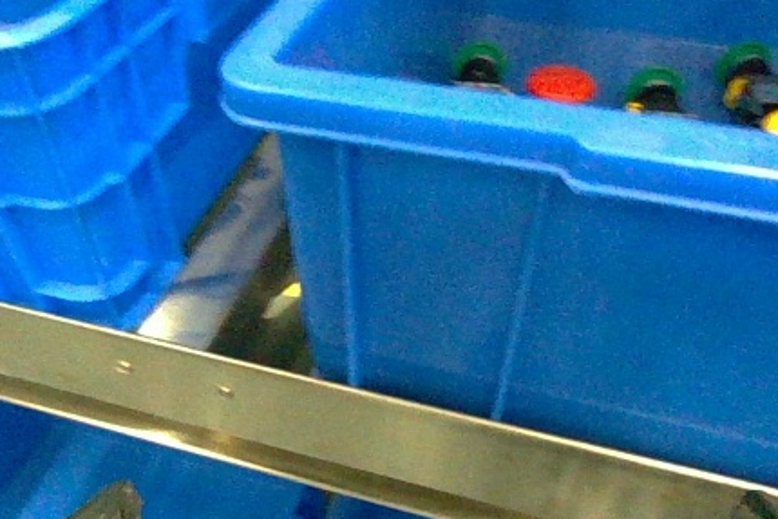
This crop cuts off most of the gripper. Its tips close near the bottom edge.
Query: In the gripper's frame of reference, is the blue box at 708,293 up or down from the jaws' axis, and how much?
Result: Down by 1.2 inches
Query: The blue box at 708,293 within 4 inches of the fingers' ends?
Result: No
